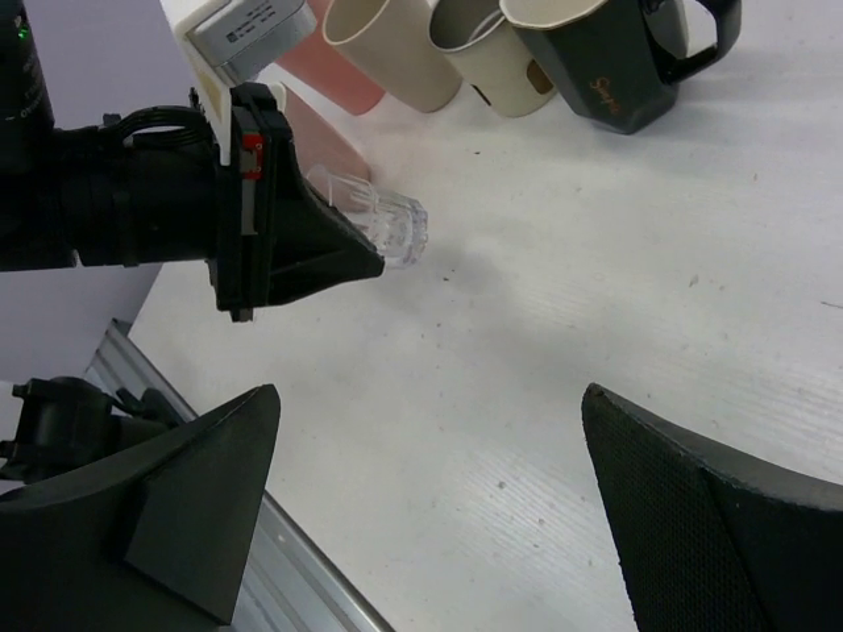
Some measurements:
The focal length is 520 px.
Operator: Toward which side of the frame must the tan cup at pixel (378, 33) be moved to get to the dark handled mug at pixel (613, 55)? Say left or right.
Robot: right
Operator: Is it true that advancing the gripper 20 cm would make its fingertips undershoot the tan cup at pixel (378, 33)?
Robot: Yes.
